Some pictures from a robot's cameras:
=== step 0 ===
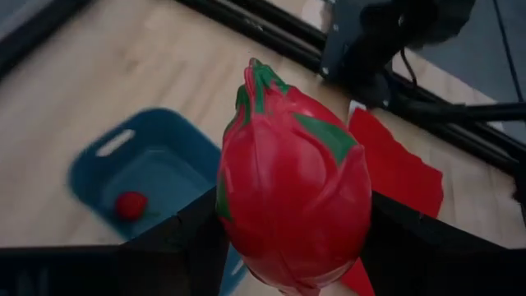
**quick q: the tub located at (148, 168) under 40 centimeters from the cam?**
Yes

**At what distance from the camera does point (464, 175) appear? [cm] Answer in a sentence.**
It's roughly 44 centimeters from the lens.

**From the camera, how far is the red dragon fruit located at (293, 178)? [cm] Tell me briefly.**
7 centimeters from the camera.

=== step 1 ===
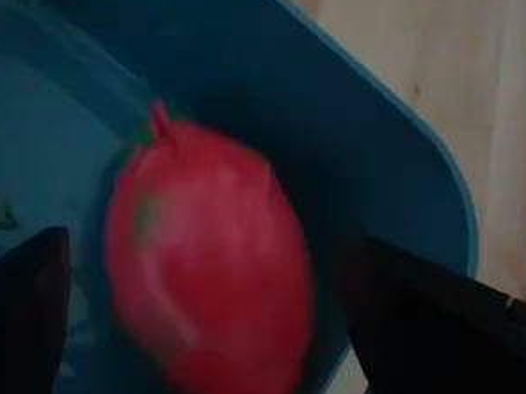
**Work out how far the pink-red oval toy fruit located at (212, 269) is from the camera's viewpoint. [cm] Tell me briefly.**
Around 13 centimeters.

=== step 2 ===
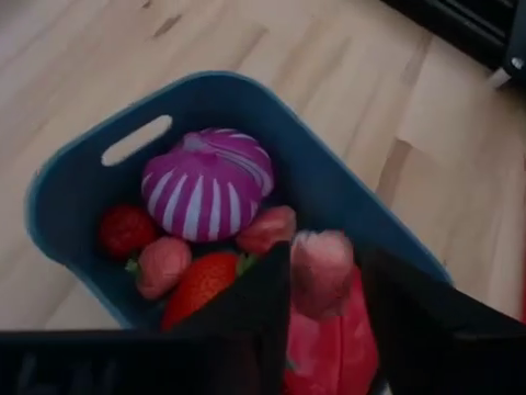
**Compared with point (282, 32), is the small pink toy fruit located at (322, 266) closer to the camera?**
Yes

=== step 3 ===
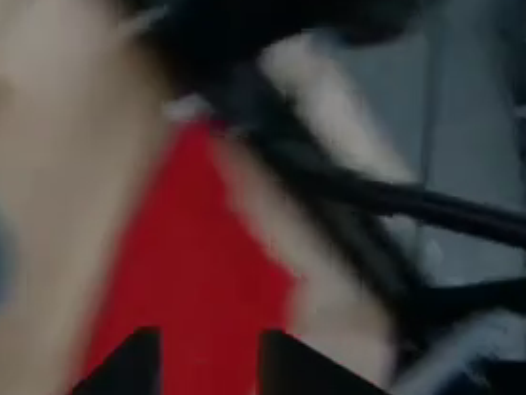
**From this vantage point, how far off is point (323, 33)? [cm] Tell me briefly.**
Roughly 39 centimeters.

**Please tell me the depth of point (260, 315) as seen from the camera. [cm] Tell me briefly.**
Maybe 42 centimeters.

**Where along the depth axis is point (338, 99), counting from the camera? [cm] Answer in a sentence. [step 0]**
Its depth is about 41 centimeters.

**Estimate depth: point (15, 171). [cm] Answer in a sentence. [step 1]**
The camera is 15 centimeters from point (15, 171).

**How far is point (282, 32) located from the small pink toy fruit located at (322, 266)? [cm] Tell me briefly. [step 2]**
About 20 centimeters.

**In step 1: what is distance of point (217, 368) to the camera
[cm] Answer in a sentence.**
The camera is 13 centimeters from point (217, 368).

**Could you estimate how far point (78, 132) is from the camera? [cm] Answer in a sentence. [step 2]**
It's roughly 20 centimeters from the lens.

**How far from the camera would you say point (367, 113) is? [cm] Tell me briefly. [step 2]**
Around 24 centimeters.

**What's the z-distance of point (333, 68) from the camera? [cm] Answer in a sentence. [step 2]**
It's about 25 centimeters away.

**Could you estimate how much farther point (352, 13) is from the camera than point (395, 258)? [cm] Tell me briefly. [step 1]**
Roughly 12 centimeters farther from the camera.

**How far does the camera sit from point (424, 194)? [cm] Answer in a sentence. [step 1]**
I'd estimate 14 centimeters.

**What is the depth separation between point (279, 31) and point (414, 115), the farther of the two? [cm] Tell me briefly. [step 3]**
287 centimeters more distance.

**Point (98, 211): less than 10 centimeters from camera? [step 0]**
No

